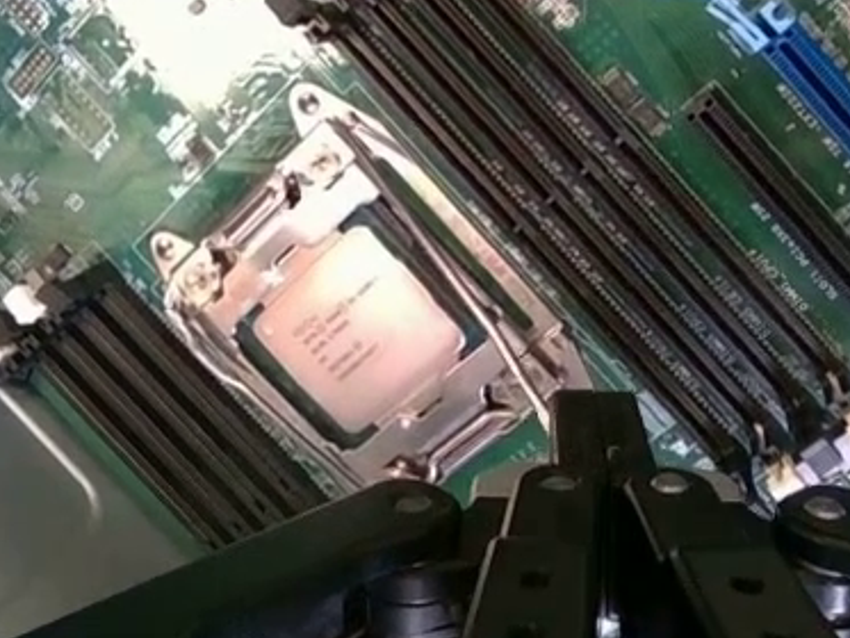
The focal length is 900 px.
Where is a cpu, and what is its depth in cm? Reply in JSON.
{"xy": [352, 333], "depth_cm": 21.4}
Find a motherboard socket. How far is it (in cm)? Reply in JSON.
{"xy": [475, 415], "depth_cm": 21.4}
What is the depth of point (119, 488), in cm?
24.7
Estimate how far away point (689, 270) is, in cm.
19.7
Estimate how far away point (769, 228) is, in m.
0.196
